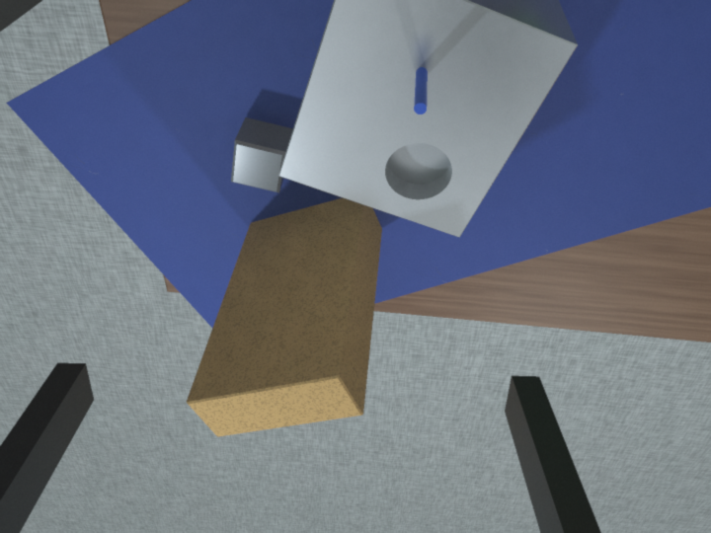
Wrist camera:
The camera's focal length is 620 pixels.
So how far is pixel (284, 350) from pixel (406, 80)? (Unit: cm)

Approximately 12.9 cm.

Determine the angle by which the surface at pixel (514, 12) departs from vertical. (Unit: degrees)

Approximately 0°.

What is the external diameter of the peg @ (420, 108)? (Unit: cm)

Approximately 0.4 cm.

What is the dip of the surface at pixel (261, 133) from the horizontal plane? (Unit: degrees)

Approximately 90°.

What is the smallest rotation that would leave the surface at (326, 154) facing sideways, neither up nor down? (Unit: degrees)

Approximately 90°.

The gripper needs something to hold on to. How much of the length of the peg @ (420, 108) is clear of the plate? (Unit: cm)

Approximately 2.9 cm.

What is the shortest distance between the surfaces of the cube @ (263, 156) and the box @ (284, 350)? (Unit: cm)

Approximately 2.8 cm.

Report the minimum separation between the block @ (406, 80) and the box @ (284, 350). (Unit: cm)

Approximately 4.0 cm.

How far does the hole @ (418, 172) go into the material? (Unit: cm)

Approximately 1.2 cm.

